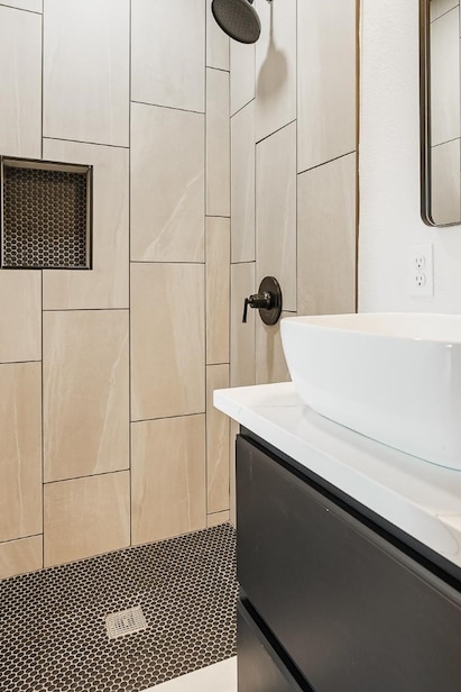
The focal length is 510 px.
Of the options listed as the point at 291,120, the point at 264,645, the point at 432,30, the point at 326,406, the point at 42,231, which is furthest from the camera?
the point at 42,231

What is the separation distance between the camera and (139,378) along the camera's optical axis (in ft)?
6.86

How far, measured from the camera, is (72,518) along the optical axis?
2.04m

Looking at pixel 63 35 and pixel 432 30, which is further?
pixel 63 35

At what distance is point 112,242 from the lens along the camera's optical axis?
1980 mm

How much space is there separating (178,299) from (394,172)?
112 centimetres

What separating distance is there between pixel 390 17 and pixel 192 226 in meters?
1.13

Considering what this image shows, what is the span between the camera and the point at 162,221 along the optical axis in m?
2.05

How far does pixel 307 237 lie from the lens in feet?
5.21

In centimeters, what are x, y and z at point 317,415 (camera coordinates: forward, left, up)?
(81, -14, -10)

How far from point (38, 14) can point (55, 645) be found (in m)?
2.04

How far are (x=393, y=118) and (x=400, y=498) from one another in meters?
1.01

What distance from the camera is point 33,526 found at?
1.99 m

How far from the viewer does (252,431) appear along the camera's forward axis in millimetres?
875

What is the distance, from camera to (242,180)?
6.66 feet

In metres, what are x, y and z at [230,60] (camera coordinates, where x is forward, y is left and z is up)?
(2.07, 0.00, 1.22)

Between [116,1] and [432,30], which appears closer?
[432,30]

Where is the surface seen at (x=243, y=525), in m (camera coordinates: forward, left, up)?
(0.93, -0.03, -0.30)

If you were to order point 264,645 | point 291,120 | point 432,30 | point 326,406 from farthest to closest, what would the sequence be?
point 291,120
point 432,30
point 264,645
point 326,406

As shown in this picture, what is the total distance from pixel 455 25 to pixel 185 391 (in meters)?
1.61

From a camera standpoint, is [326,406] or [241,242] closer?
[326,406]

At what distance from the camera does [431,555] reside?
513 mm

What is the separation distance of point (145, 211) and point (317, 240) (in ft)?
2.63
